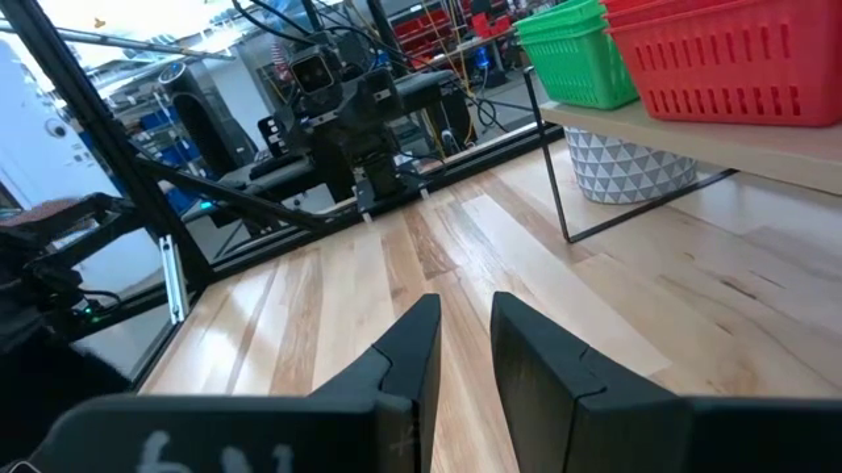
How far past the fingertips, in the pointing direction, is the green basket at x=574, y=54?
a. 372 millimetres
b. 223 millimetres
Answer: b
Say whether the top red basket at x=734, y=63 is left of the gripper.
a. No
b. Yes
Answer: a
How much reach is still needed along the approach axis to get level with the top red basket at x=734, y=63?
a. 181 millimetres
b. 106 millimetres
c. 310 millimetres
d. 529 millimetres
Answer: b
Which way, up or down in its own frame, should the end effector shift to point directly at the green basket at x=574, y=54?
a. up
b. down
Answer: a
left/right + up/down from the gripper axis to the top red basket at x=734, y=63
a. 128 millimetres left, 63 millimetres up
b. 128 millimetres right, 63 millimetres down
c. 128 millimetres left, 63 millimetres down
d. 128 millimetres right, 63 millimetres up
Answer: d
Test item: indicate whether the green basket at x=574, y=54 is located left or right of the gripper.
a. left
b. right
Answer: b
